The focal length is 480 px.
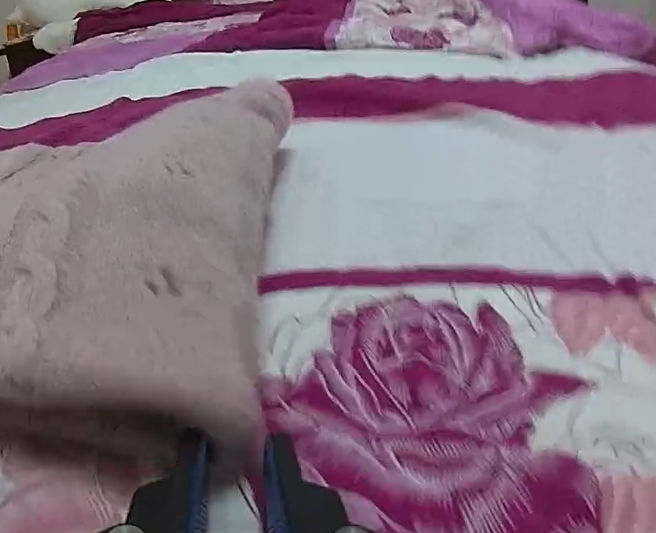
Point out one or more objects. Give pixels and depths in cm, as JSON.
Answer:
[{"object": "rose-printed cotton bedspread", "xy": [526, 193], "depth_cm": 25.8}]

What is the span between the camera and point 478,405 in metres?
0.141

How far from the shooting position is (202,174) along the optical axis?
194 mm

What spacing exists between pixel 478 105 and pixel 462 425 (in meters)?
0.334

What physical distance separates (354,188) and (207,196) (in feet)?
0.335

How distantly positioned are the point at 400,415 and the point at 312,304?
0.058 metres

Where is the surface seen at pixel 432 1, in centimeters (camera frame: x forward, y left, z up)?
(93.6, -25.5, 58.2)

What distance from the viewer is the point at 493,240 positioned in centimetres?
22.0

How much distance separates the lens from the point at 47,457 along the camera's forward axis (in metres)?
0.116

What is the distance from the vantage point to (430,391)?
14.6 cm

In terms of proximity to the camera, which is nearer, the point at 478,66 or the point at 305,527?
the point at 305,527

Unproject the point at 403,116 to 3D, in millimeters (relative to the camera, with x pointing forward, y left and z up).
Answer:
(374, -64, 120)

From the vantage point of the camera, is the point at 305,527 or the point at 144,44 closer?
the point at 305,527

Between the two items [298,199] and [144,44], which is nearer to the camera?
[298,199]

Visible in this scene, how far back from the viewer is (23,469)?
4.35 inches

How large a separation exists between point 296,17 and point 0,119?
0.534 meters

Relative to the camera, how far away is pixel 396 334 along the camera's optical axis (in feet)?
0.548

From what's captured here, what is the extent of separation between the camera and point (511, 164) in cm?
28.9
